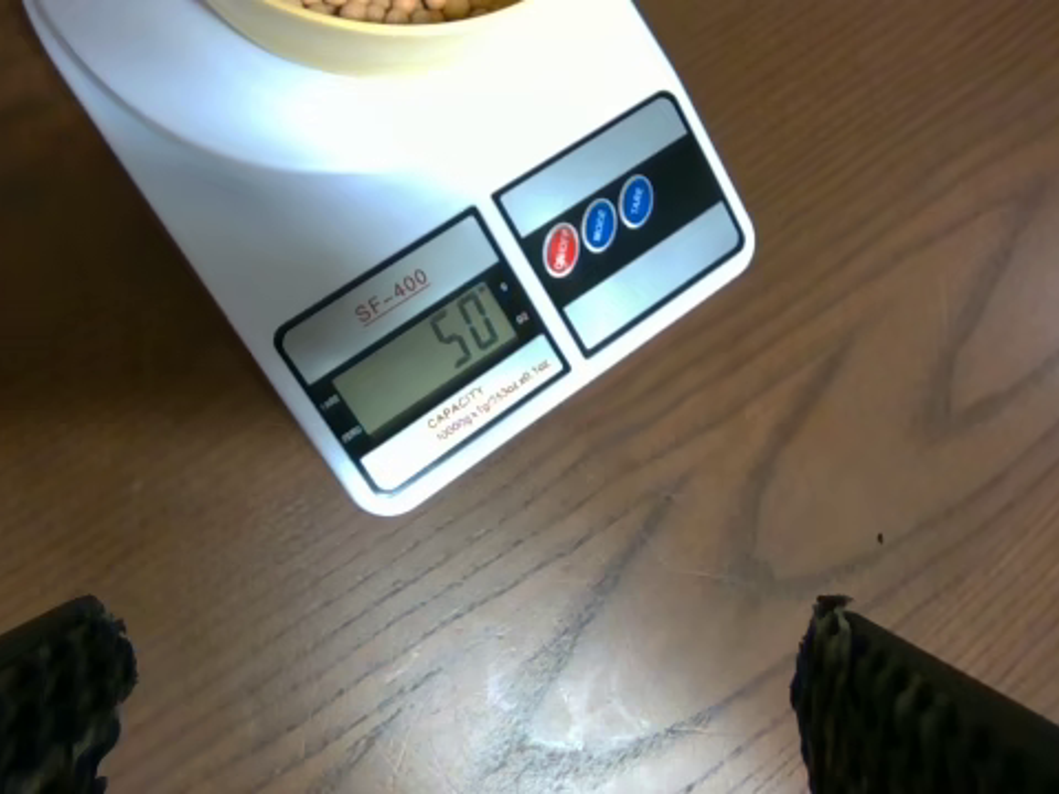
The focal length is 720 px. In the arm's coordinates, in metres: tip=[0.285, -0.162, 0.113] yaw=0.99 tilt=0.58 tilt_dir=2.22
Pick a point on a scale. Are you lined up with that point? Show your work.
Scale: pixel (455, 228)
Spot straight below the gripper: (379, 547)
Offset right in the image: about 0.017 m
Offset up in the image: about 0.089 m
Image right, in the arm's axes = (cos(yaw), sin(yaw)) = (cos(0.99), sin(0.99)) = (0.549, 0.836)
Image up, in the arm's axes = (-sin(yaw), cos(yaw)) = (-0.836, 0.549)
Move = offset right * image right + offset up * image up = 0.017 * (0.549, 0.836) + 0.089 * (-0.836, 0.549) = (-0.065, 0.063) m
Target = tip + move = (0.285, -0.162) + (-0.065, 0.063) = (0.220, -0.099) m
Length of the move = sqrt((-0.065)^2 + 0.063^2) = 0.091 m
Lined up (within 0.02 m)? 0.091 >= 0.02, so no
